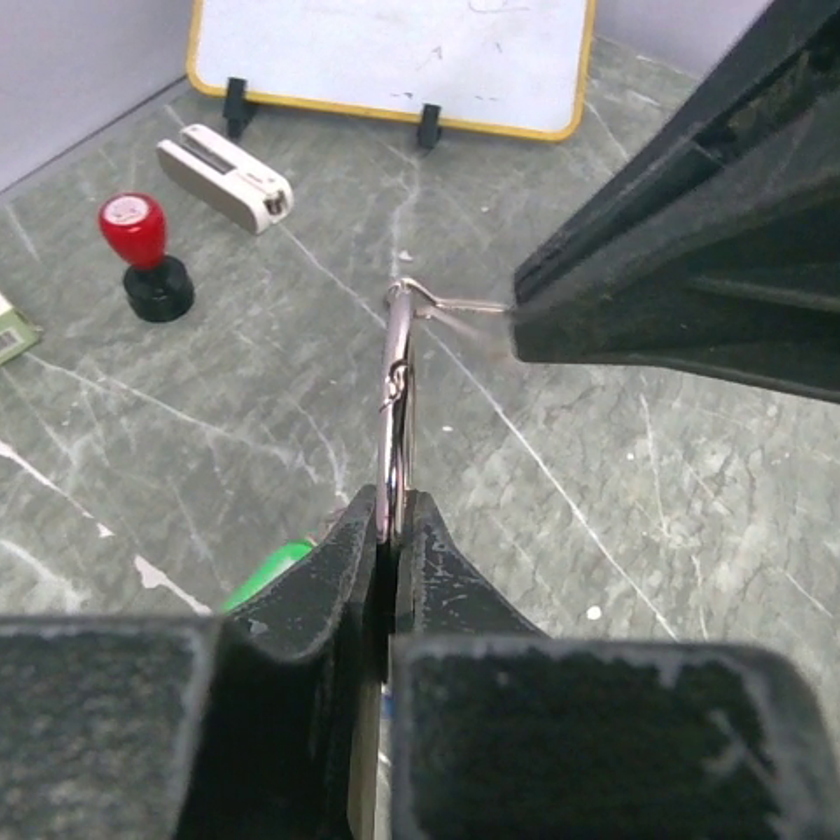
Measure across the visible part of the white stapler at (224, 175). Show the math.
Real span ≈ 4.4 cm
Opposite edges: (206, 204), (241, 151)
Span in pixels = √((241 − 206)² + (204 − 151)²) = 64 px
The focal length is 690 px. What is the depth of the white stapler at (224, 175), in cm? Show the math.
Depth = focal length × real span ÷ span in pixels = 690 × 4.4 ÷ 64 = 47.4 cm
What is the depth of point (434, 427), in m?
0.40
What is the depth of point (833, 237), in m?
0.10
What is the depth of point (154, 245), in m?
0.39
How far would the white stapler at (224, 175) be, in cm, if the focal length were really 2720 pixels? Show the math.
Depth = focal length × real span ÷ span in pixels = 2720 × 4.4 ÷ 64 = 187.0 cm
